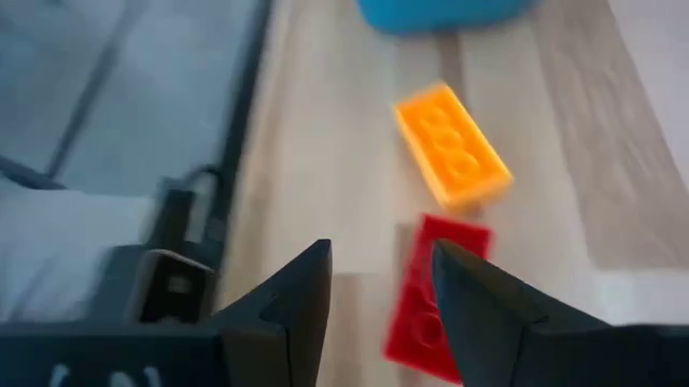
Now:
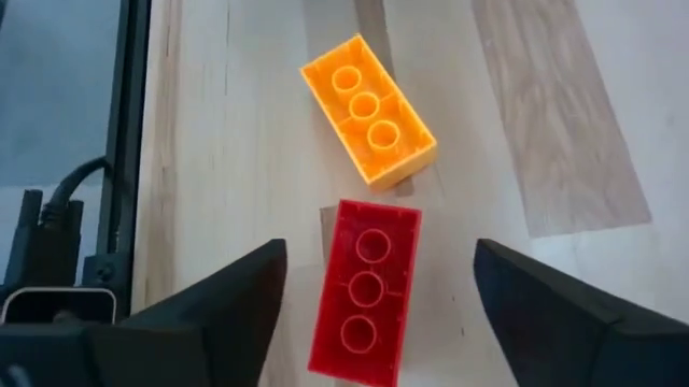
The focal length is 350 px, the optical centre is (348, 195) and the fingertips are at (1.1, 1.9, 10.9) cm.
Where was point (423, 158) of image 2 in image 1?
[496, 187]
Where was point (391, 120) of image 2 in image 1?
[470, 154]
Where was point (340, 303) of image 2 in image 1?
[415, 302]
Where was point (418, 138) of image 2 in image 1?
[493, 170]
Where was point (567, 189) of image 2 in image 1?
[631, 231]
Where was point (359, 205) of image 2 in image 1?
[437, 219]
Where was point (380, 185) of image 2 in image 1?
[457, 204]
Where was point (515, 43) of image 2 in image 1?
[581, 102]
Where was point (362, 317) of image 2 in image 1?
[432, 315]
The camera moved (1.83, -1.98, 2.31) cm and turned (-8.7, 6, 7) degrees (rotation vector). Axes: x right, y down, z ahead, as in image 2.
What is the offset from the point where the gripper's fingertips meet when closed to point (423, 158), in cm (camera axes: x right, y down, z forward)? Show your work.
Match in image 1: (496, 187)
Lens distortion: small
Corrected for the turn = (496, 187) rotated by (8.7, -6, -7) degrees = (452, 119)
Parallax in y = 119 - 158 = -39 px
Pixels from centre = 119 - 195 = -76 px
Depth = (focal length * move down - pixels from centre * move ahead) / parallax = (350 * (-1.98) - (-76) * 2.31) / (-39) = (-693 - (-175.56)) / (-39) = -517.44 / (-39) = 13.3 cm
Right of the camera = (x - centre x) * depth / focal length = (423 - 348) * 13.3 / 350 = 2.9 cm
Down from the camera = (y - centre y) * depth / focal length = (158 - 195) * 13.3 / 350 = -1.4 cm
From the fingertips = (right, down, depth) - fingertips = (2.9, -1.4, 13.3) - (1.1, 1.9, 10.9) = (1.8, -3.3, 2.4) cm
If I closed now, would that point be between the fingertips? no
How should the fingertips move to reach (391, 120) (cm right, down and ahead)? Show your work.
Match in image 1: (470, 154)
Lens distortion: small
Corrected for the turn = (470, 154) rotated by (8.7, -6, -7) degrees = (424, 88)
Parallax in x = 424 - 391 = 33 px
Pixels from centre = 424 - 348 = 76 px
Depth = (focal length * move right - pixels from centre * move ahead) / parallax = (350 * 1.83 - 76 * 2.31) / 33 = (640.5 - 175.56) / 33 = 464.94 / 33 = 14.1 cm
Right of the camera = (x - centre x) * depth / focal length = (391 - 348) * 14.1 / 350 = 1.7 cm
Down from the camera = (y - centre y) * depth / focal length = (120 - 195) * 14.1 / 350 = -3.0 cm
From the fingertips = (right, down, depth) - fingertips = (1.7, -3.0, 14.1) - (1.1, 1.9, 10.9) = (0.6, -4.9, 3.2) cm
If I closed now, would that point be between the fingertips? no
